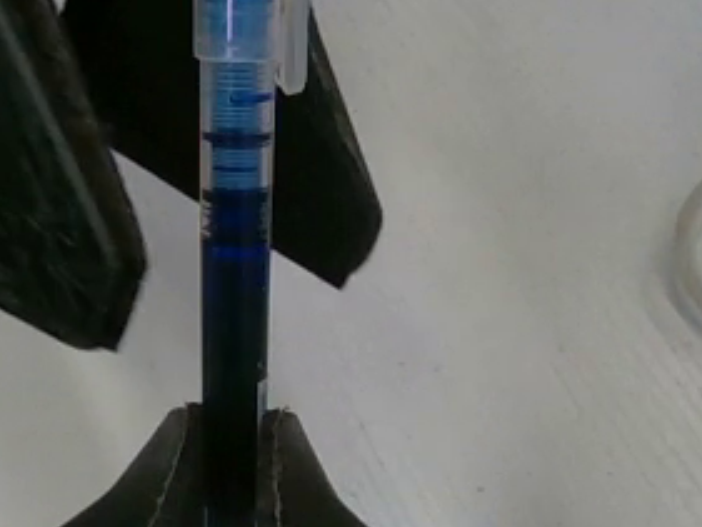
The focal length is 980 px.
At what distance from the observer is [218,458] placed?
0.445 ft

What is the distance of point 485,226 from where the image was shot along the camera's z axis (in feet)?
0.918

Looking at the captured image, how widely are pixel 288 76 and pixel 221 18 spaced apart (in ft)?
0.039

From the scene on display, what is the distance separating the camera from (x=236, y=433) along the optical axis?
0.135 m

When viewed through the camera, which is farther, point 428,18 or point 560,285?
point 428,18

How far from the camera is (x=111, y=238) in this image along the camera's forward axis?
102mm

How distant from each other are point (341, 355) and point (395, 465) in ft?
0.116

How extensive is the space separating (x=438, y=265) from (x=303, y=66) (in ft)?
0.513

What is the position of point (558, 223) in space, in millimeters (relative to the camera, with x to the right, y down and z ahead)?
(56, -11, 274)

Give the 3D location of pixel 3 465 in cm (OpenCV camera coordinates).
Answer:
(-11.2, 6.5, 30.5)

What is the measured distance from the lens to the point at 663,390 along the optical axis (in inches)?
10.08

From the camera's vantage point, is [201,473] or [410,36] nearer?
[201,473]

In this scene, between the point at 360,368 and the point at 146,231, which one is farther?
the point at 146,231

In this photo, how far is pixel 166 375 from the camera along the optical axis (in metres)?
0.296

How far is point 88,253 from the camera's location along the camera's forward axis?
4.04 inches

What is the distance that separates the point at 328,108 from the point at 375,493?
0.142 metres

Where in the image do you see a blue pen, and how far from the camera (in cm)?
(236, 213), 12.7 cm

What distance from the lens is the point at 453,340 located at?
27.4 cm
